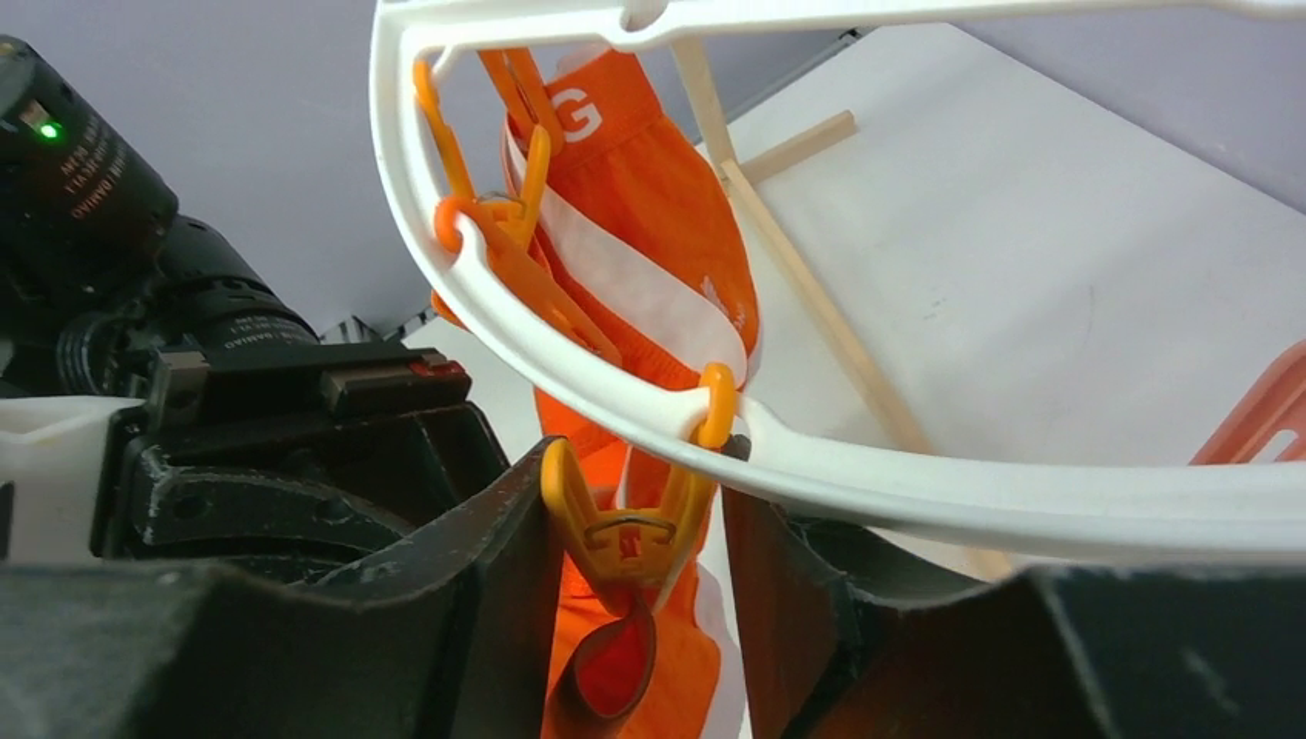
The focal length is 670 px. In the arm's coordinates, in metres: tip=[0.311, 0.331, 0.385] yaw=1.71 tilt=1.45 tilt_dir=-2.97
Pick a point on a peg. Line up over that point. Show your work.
Peg: at (624, 525)
Going straight down, the gripper lands at: (642, 446)
Gap right in the image ≈ -0.001 m
Gap up in the image ≈ -0.021 m
Image right, in the arm's axes = (cos(yaw), sin(yaw)) = (cos(1.71), sin(1.71)) = (-0.139, 0.990)
Image up, in the arm's axes = (-sin(yaw), cos(yaw)) = (-0.990, -0.139)
Move = gap right × image right + gap up × image up = -0.001 × (-0.139, 0.990) + (-0.021) × (-0.990, -0.139) = (0.021, 0.002) m
New position = tip + move = (0.311, 0.331) + (0.021, 0.002) = (0.332, 0.333) m
Length of the move = √(0.021² + 0.002²) = 0.021 m
Lined up to begin with (within 0.02 m)? 0.021 ≥ 0.02, so no
